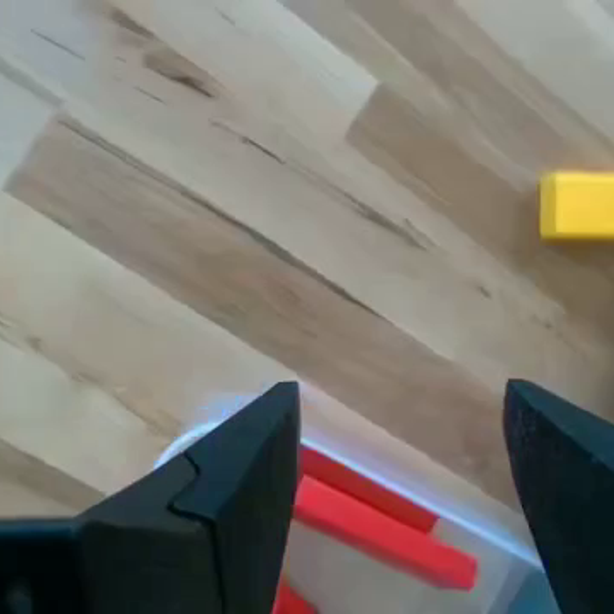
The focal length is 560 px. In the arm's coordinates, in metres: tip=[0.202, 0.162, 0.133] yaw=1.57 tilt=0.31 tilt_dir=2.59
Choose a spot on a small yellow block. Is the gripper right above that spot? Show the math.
Small yellow block: at (601, 205)
Where the gripper would land: (324, 318)
Gap right in the image ≈ 0.134 m
Gap up in the image ≈ 0.054 m
Image right, in the arm's axes = (cos(yaw), sin(yaw)) = (cos(1.57), sin(1.57)) = (0.001, 1.000)
Image up, in the arm's axes = (-sin(yaw), cos(yaw)) = (-1.000, 0.001)
Move = gap right × image right + gap up × image up = 0.134 × (0.001, 1.000) + 0.054 × (-1.000, 0.001) = (-0.054, 0.134) m
Target = tip + move = (0.202, 0.162) + (-0.054, 0.134) = (0.148, 0.296) m
Distance to move = √((-0.054)² + 0.134²) = 0.144 m
Lined up (within 0.02 m)? 0.144 ≥ 0.02, so no
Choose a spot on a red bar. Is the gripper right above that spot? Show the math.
Red bar: at (331, 512)
Where the gripper would land: (324, 318)
Gap right in the image ≈ 0.002 m
Gap up in the image ≈ -0.088 m
Image right, in the arm's axes = (cos(yaw), sin(yaw)) = (cos(1.57), sin(1.57)) = (0.001, 1.000)
Image up, in the arm's axes = (-sin(yaw), cos(yaw)) = (-1.000, 0.001)
Move = gap right × image right + gap up × image up = 0.002 × (0.001, 1.000) + (-0.088) × (-1.000, 0.001) = (0.088, 0.002) m
Target = tip + move = (0.202, 0.162) + (0.088, 0.002) = (0.290, 0.164) m
Distance to move = √(0.088² + 0.002²) = 0.088 m
Lined up (within 0.02 m)? 0.088 ≥ 0.02, so no
